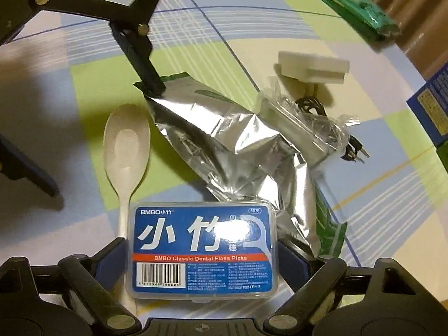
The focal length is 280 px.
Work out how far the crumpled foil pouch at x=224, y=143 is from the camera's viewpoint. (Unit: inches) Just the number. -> 6.8
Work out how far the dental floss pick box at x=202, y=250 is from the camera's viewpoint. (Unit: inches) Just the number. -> 4.8
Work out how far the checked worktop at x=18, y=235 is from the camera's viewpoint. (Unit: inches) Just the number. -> 5.8
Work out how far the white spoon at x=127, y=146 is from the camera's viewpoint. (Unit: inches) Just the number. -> 7.7
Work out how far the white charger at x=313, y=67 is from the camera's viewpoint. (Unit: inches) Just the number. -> 8.9
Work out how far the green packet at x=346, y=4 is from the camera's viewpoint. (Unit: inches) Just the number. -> 14.8
